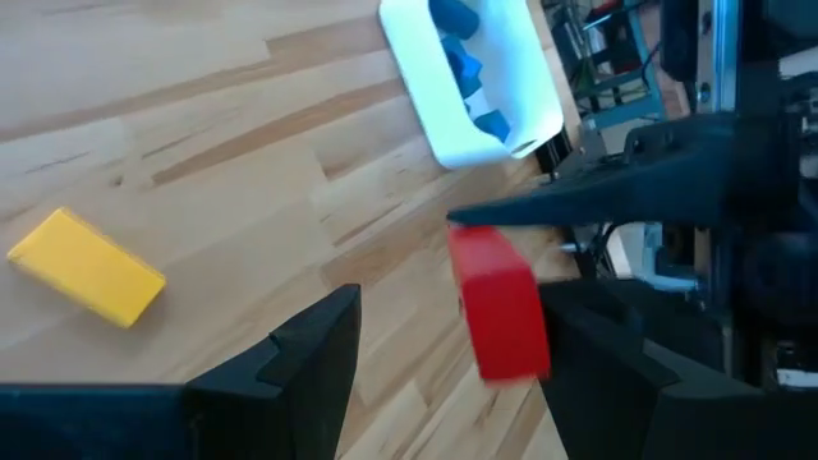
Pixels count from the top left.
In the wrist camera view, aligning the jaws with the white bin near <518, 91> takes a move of 0.108 m to the right and 0.048 m up.
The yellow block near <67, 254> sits 0.200 m from the camera.
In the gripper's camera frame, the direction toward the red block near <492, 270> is up.
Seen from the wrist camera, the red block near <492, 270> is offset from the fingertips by 0.006 m to the right.
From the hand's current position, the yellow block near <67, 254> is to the left.
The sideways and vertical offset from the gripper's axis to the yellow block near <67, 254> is 0.178 m to the left and 0.022 m down.
